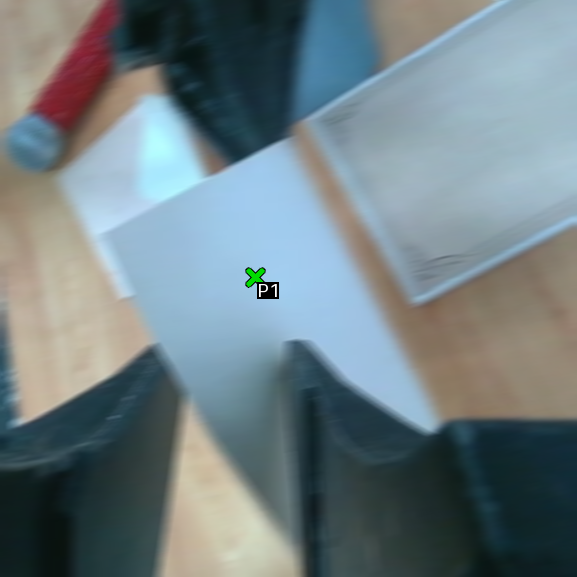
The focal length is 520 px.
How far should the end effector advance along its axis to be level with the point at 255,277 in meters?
Roughly 0.021 metres ahead of the tips.
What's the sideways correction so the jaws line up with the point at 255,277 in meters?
Best guess: 0.006 metres right.
